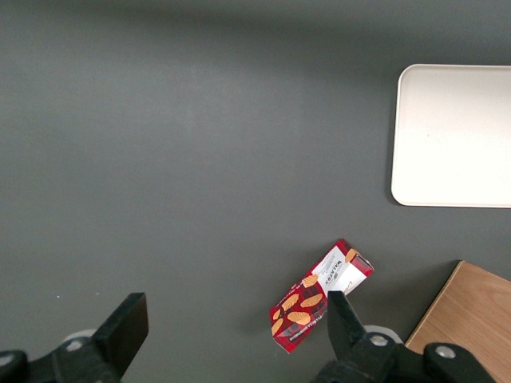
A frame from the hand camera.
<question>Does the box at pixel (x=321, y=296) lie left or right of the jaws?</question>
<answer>Right</answer>
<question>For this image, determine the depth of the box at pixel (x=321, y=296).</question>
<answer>Around 54.8 cm</answer>
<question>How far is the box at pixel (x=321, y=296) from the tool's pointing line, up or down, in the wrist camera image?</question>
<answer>Down by 18.8 cm</answer>
